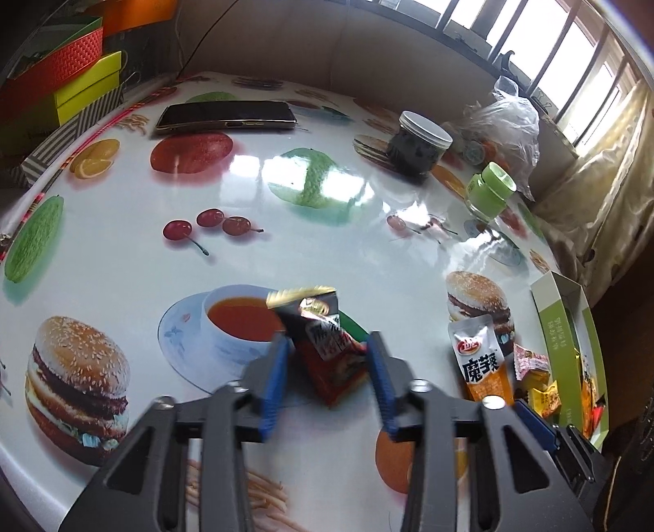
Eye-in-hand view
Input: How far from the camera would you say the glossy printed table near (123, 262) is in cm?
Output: Approximately 12.1 cm.
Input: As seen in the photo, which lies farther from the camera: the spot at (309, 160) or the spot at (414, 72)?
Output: The spot at (414, 72).
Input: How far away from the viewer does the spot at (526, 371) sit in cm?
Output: Approximately 14.7 cm.
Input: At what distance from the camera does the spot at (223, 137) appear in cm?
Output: Approximately 21.1 cm.
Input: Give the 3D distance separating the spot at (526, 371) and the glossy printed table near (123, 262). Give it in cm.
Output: Approximately 30.8 cm.
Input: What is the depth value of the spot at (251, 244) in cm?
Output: Approximately 15.6 cm.
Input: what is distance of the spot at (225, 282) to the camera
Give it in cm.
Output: Approximately 13.7 cm.
